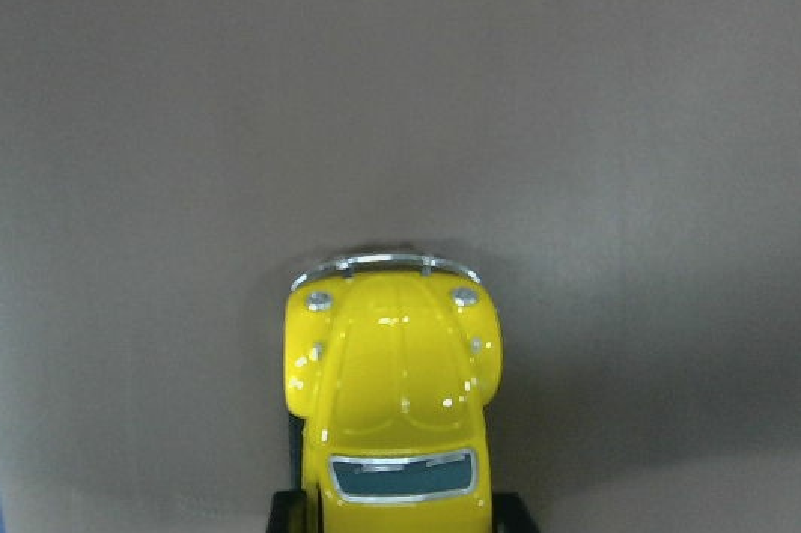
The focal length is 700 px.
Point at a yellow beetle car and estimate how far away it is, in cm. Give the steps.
Pixel: (392, 335)
Opposite edges: (301, 447), (487, 447)
Apparent size = 487 - 301 = 186 px
Actual size ≈ 4.0 cm
Depth = focal length · actual size / apparent size = 700 · 4.0 / 186 = 15.1 cm
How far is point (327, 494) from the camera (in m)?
0.14
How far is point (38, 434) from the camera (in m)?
0.17
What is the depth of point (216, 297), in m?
0.17
